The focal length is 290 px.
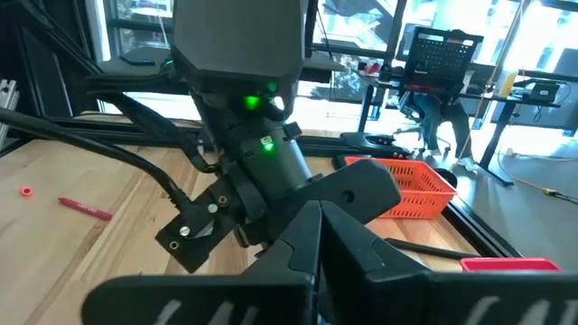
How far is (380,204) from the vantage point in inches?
6.43

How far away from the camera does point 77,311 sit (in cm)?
25.4

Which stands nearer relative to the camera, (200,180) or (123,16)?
(200,180)

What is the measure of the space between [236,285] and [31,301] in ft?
1.097

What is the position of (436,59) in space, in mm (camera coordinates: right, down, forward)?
(1013, -743, 2064)

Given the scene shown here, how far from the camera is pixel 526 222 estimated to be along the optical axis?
84.45 inches

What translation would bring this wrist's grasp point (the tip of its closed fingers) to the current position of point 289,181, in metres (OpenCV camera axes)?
(-0.013, -0.008, 0.067)

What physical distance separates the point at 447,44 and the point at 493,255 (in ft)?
6.763

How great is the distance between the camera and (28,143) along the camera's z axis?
1.667ft

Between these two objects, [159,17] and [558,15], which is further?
[558,15]

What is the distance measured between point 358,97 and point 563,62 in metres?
2.636

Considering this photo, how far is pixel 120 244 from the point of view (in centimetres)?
33.0

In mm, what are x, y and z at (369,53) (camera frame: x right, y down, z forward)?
(871, -1264, 3353)

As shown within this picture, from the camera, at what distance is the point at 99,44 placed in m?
2.935

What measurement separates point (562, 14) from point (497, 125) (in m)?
1.802

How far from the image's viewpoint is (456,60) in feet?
6.789

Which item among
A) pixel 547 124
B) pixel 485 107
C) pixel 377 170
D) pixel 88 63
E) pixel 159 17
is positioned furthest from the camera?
pixel 547 124

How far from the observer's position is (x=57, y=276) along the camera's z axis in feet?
0.924

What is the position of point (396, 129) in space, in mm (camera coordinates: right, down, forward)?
(1170, -388, 3324)

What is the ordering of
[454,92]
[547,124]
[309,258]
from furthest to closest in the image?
[547,124], [454,92], [309,258]

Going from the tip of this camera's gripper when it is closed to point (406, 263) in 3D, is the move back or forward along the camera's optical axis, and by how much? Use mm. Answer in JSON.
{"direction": "back", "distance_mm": 47}

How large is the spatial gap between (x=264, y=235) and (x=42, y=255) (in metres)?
0.282

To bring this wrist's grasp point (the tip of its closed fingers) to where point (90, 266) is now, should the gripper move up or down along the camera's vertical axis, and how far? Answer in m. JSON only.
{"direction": "down", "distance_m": 0.088}

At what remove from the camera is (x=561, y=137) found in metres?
3.833

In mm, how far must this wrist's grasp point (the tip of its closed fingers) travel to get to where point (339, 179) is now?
63

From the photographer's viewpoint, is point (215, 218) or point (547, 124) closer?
point (215, 218)

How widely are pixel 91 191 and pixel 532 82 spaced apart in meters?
3.120
